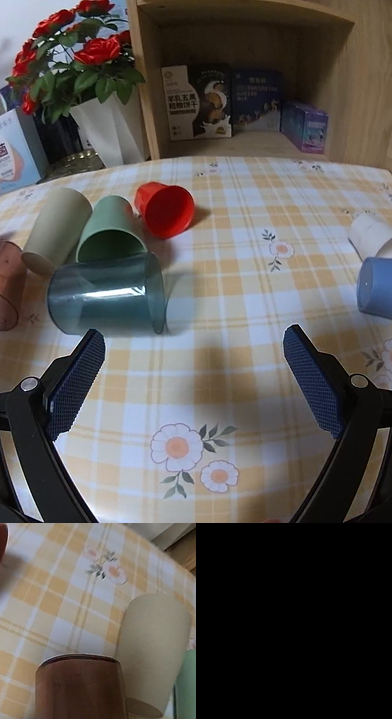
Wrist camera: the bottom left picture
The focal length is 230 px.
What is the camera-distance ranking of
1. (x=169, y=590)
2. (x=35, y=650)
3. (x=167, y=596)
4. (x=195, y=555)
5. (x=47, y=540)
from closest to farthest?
(x=35, y=650)
(x=167, y=596)
(x=47, y=540)
(x=169, y=590)
(x=195, y=555)

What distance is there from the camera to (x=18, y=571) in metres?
0.228

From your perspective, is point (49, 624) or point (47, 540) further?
point (47, 540)

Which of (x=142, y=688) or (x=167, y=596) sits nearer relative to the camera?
(x=142, y=688)

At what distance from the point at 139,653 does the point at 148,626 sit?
0.089ft

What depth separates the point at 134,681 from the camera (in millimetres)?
178

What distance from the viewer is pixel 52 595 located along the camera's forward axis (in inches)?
9.24

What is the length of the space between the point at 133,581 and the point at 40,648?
0.576ft

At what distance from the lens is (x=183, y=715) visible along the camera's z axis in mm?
220

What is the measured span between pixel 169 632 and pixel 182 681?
0.235 ft

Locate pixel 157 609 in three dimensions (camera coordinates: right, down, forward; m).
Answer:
(0.055, -0.012, 0.211)

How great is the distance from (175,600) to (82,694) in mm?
137

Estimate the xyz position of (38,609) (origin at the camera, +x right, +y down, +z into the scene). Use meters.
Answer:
(-0.057, -0.012, 0.218)

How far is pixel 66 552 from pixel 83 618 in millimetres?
95

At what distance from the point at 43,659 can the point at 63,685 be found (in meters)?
0.066

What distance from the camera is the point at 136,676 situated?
0.592 ft

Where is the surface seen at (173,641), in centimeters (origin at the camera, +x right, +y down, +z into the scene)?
(6.8, 1.7, 20.0)

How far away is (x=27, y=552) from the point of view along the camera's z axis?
247 mm

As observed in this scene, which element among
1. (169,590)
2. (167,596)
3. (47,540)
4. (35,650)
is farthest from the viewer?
(169,590)

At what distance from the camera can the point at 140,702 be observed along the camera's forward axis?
0.174 metres

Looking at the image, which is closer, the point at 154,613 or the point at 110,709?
the point at 110,709

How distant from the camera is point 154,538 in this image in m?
0.423

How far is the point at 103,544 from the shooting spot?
326mm
